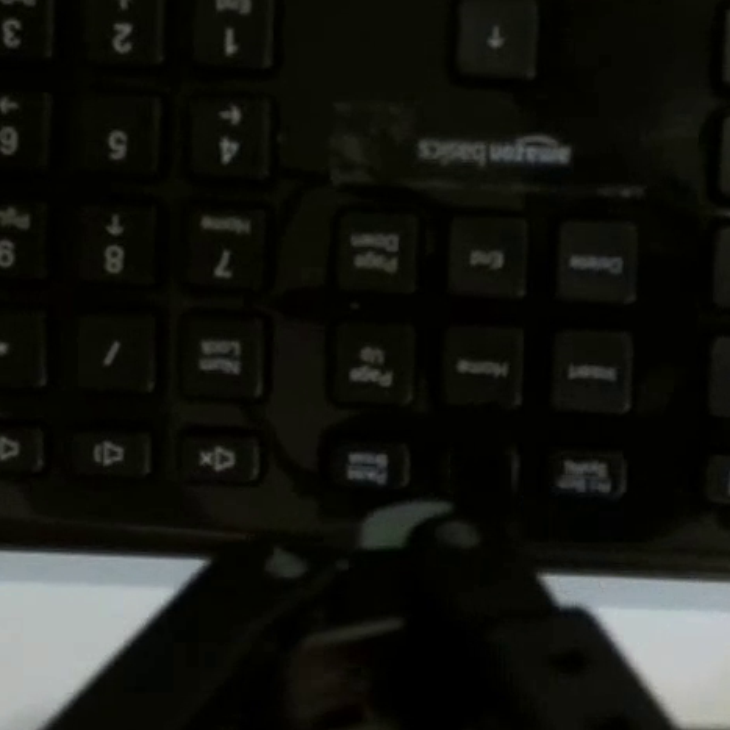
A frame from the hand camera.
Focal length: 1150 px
If the robot visits the Insert key at (593, 372) first and then the Home key at (482, 372), which way does it travel between them, right or left?
Answer:
Left
If the Home key at (482, 372) rolls and bumps the Delete key at (596, 263), does the Delete key at (596, 263) get pushed right or left as the camera sees it?
Answer:
Right
